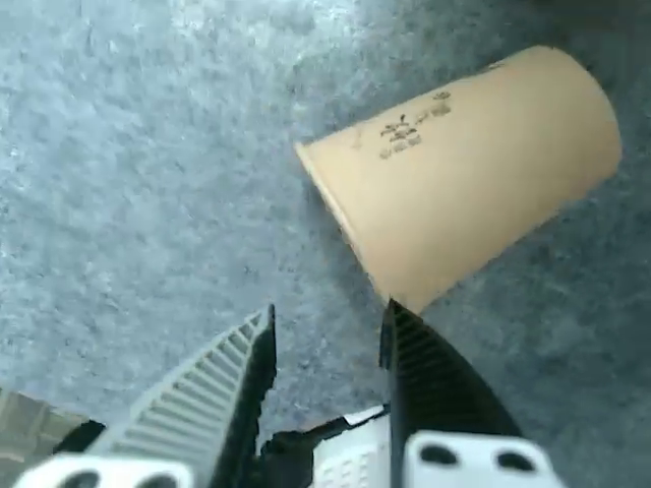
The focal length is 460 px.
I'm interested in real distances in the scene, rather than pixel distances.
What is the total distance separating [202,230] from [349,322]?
0.084 meters

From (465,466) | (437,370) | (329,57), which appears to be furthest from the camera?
(329,57)

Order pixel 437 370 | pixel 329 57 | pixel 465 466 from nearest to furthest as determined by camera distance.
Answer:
pixel 465 466 < pixel 437 370 < pixel 329 57

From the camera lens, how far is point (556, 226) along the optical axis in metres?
0.193

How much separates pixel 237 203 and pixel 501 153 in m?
0.109

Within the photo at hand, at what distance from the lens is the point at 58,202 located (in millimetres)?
202

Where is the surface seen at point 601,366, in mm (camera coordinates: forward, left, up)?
(238, -146, -66)

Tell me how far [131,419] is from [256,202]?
12.2cm

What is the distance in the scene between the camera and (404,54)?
0.165 meters

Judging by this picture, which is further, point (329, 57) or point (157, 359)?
point (157, 359)

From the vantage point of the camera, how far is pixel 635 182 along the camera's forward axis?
0.182 metres

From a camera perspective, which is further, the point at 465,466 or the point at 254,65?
the point at 254,65

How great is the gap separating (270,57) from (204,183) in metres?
0.058

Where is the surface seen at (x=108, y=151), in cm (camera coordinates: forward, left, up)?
(18.9, 8.5, 3.5)

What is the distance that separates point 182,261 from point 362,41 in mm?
122

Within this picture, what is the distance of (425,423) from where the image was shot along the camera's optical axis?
0.081 meters

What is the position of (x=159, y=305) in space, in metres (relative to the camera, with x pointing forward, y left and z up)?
(0.227, 0.077, -0.033)

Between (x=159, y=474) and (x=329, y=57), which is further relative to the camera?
(x=329, y=57)

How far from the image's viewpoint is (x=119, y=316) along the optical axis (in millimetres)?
231

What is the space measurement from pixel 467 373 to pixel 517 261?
0.123m

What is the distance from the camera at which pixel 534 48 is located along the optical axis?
156mm

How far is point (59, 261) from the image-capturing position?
216 mm

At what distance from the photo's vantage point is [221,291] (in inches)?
8.68
